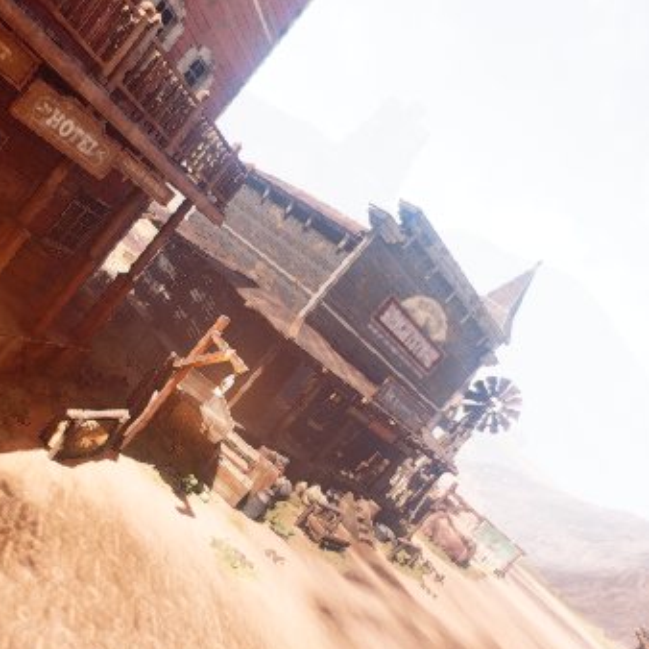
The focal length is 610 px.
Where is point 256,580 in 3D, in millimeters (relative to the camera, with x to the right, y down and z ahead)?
(-1317, 4874, 11229)

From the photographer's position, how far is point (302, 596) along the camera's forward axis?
12282 millimetres

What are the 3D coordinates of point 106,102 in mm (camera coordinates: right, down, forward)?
(-2768, -2763, 7638)

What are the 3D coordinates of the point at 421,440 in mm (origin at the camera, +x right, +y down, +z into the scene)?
(3263, 4144, 21850)

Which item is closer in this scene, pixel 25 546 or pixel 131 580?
pixel 25 546

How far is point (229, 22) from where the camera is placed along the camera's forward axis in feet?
45.9

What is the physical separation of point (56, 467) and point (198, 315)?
11943 millimetres

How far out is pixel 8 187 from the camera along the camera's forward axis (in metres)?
11.5

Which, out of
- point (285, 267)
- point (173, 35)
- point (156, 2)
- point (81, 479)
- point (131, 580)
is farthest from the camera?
point (285, 267)

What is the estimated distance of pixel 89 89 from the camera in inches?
286

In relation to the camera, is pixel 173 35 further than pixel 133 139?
Yes

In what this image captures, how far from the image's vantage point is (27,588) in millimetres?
6372

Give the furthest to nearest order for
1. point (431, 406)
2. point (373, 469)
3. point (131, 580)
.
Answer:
point (431, 406) → point (373, 469) → point (131, 580)

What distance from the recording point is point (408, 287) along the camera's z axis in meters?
20.8

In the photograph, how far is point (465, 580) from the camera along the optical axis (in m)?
28.9

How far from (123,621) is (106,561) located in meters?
1.06

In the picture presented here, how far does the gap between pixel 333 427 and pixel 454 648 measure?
7985 millimetres

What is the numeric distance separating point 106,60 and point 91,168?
4.64 feet

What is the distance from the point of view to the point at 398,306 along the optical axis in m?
21.0

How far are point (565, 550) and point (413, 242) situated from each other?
6558 centimetres

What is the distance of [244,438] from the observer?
1672 cm

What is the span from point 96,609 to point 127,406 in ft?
24.5

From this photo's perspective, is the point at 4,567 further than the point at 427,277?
No
